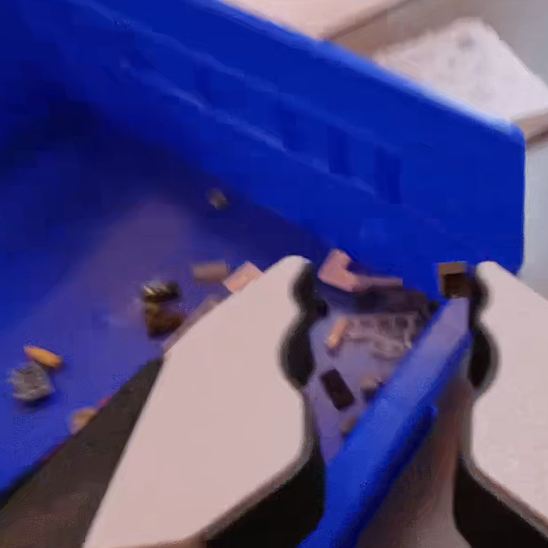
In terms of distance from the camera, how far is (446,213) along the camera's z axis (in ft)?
0.560

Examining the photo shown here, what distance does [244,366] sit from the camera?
0.092 m

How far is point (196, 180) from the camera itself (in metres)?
0.286

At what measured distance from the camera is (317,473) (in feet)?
0.245

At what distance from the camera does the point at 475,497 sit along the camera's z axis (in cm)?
6.4

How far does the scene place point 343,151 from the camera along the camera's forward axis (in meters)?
0.189

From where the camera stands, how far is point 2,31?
0.303 meters

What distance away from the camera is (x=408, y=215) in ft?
0.614
